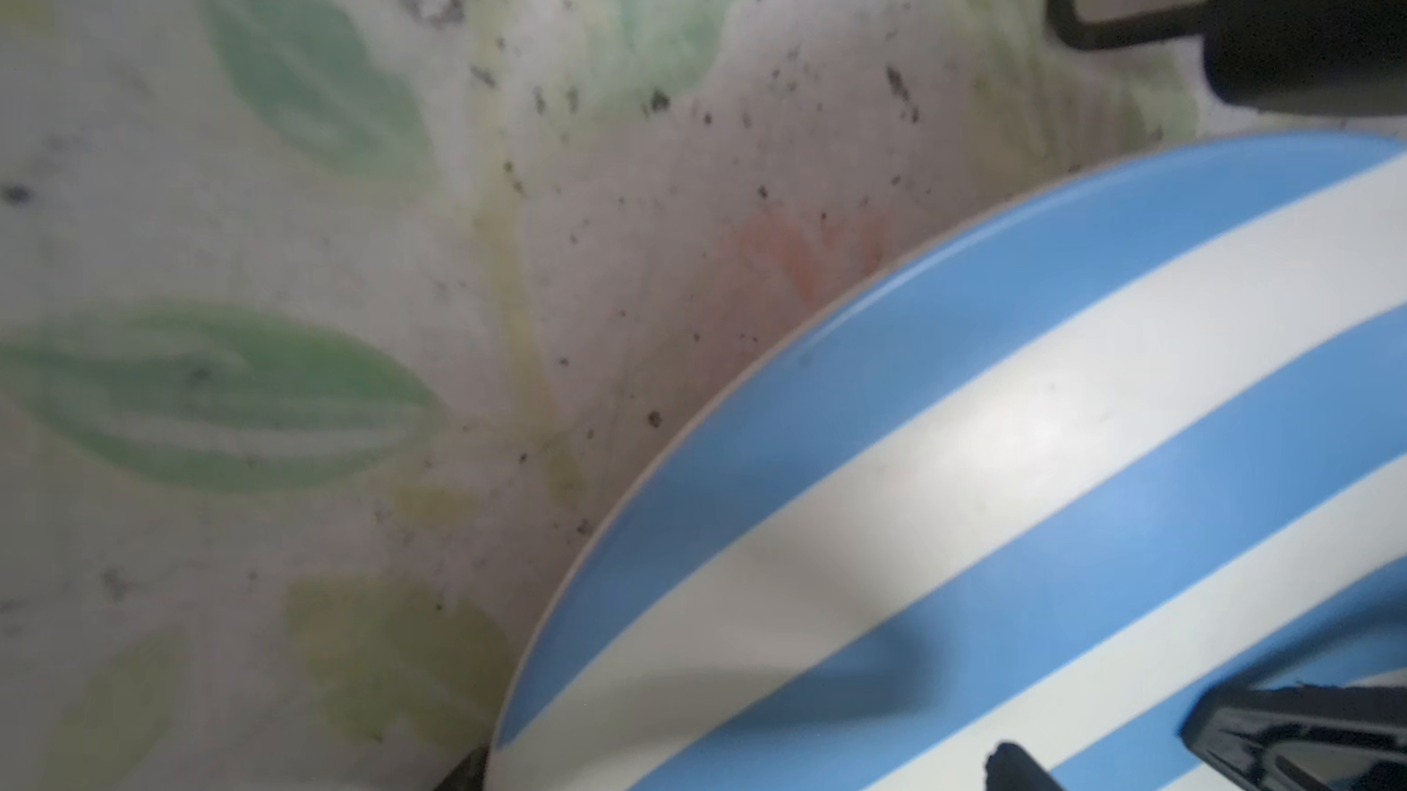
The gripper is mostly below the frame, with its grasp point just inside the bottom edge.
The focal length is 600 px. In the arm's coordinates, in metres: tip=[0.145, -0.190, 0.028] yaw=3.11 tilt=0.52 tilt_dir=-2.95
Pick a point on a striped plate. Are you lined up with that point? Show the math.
Striped plate: at (1173, 440)
Going straight down, the gripper lands at: (745, 790)
Offset right in the image ≈ 0.059 m
Offset up in the image ≈ 0.050 m
Image right, in the arm's axes = (cos(yaw), sin(yaw)) = (cos(3.11), sin(3.11)) = (-1.000, 0.032)
Image up, in the arm's axes = (-sin(yaw), cos(yaw)) = (-0.032, -1.000)
Move = offset right × image right + offset up × image up = 0.059 × (-1.000, 0.032) + 0.050 × (-0.032, -1.000) = (-0.061, -0.048) m
Target = tip + move = (0.145, -0.190) + (-0.061, -0.048) = (0.084, -0.238) m
Distance to move = √((-0.061)² + (-0.048)²) = 0.078 m
Lined up (within 0.02 m)? 0.078 ≥ 0.02, so no
